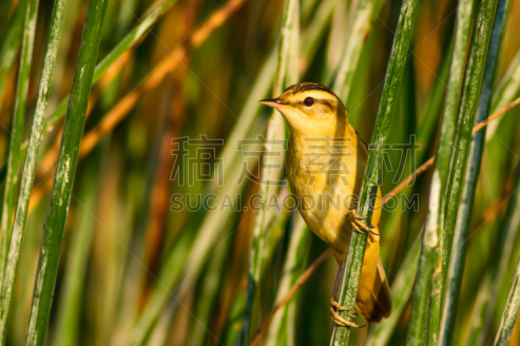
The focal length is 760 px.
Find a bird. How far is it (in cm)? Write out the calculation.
Position in the image: (333, 190)
Endpoints: (302, 82), (373, 321)
Apparent size = sqrt((373 - 302)^2 + (321 - 82)^2) = 249 px
Physical size: about 10.5 cm
Depth = focal length * physical size / apparent size = 760 * 10.5 / 249 = 32.0 cm
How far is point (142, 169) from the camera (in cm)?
38.8
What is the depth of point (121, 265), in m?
0.380
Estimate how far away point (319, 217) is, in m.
0.311
